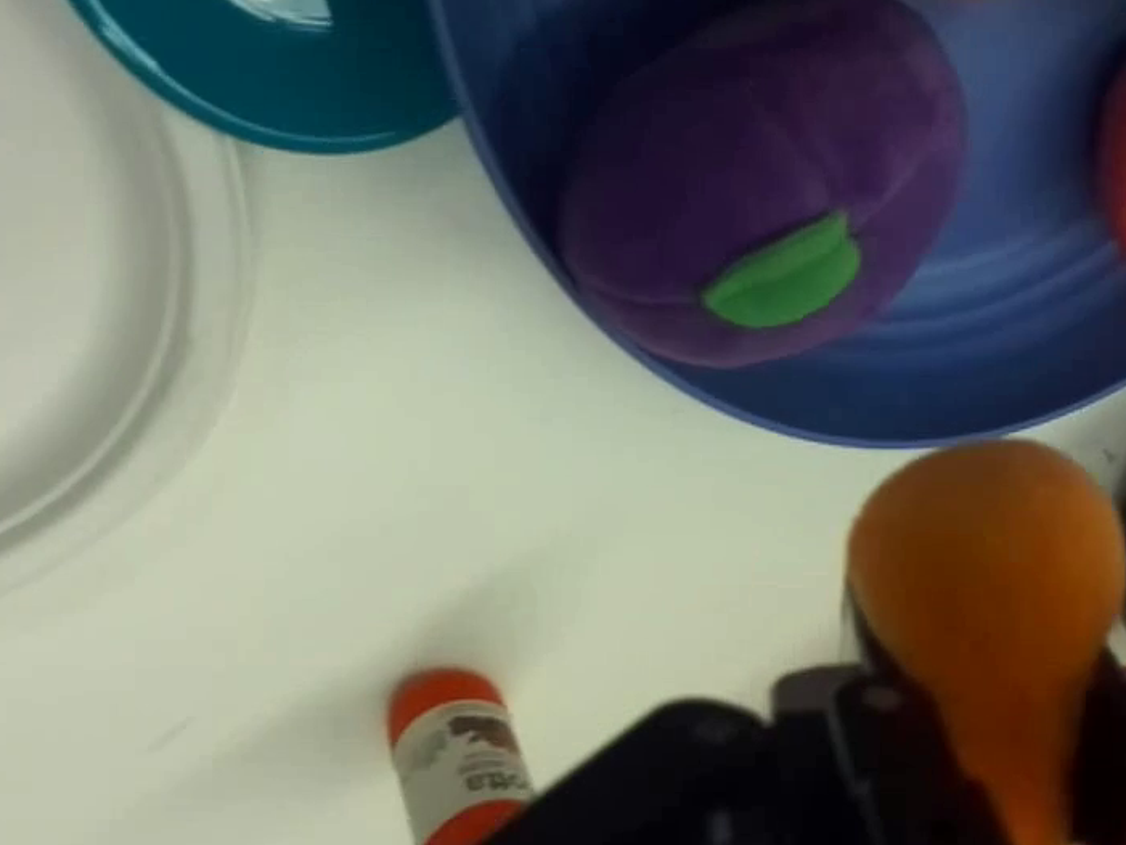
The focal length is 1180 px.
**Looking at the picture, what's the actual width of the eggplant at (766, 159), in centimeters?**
8 cm.

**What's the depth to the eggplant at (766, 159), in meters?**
0.21 m.

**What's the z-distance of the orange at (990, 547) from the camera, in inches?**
6 in.

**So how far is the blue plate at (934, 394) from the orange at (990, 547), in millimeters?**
177 mm.

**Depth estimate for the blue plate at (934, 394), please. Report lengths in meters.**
0.31 m.

